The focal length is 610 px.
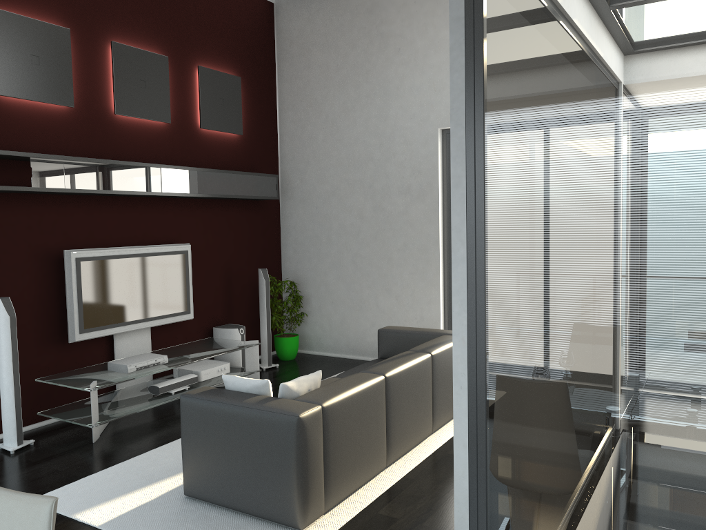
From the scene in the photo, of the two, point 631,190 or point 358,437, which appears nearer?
point 631,190

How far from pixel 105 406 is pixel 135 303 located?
1.02 meters

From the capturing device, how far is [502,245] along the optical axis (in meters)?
1.87

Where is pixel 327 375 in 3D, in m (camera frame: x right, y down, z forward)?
(-0.29, 1.22, 6.78)

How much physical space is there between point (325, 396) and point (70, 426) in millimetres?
2838

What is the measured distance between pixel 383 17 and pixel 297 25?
1230 millimetres

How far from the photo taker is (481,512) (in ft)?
6.42

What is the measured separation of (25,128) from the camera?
5088 mm

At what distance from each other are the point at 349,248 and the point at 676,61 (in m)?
5.98

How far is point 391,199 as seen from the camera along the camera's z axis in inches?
282

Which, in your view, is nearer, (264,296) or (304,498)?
(304,498)

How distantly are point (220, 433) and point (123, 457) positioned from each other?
4.52ft

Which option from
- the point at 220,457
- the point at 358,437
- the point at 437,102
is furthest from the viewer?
the point at 437,102

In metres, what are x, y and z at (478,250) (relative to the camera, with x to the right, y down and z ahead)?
(0.39, -0.05, 1.90)

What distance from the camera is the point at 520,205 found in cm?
183

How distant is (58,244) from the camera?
536 centimetres

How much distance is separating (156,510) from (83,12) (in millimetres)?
4387

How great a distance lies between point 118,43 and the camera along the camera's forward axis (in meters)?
5.78

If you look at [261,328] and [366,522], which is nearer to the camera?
[366,522]

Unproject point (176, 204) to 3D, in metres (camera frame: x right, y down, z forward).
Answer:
(-1.88, -0.64, 6.50)

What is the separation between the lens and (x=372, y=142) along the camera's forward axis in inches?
285

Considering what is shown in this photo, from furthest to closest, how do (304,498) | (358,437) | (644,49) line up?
(358,437)
(304,498)
(644,49)

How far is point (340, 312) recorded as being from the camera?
7.64 metres
